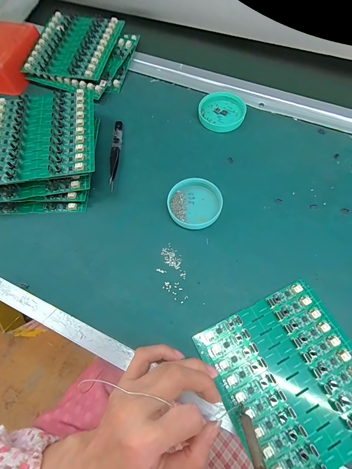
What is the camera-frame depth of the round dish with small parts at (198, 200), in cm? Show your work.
Edges: (166, 204), (223, 204)
Actual size across the line of sight ≈ 7.0 cm
Size in pixels = 223 - 166 = 57 px
Focal length ≈ 250 px
Distance from the camera = focal length · actual size / size in pixels = 250 · 7.0 / 57 = 30.7 cm
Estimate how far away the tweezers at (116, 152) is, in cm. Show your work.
Edges: (119, 121), (110, 190)
Actual size across the line of sight ≈ 9.7 cm
Size in pixels = √((119 - 110)² + (190 - 121)²) = 70 px
Distance from the camera = focal length · actual size / size in pixels = 250 · 9.7 / 70 = 34.6 cm
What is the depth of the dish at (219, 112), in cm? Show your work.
Edges: (197, 111), (246, 111)
Actual size across the line of sight ≈ 7.2 cm
Size in pixels = 246 - 197 = 49 px
Distance from the camera = focal length · actual size / size in pixels = 250 · 7.2 / 49 = 36.7 cm
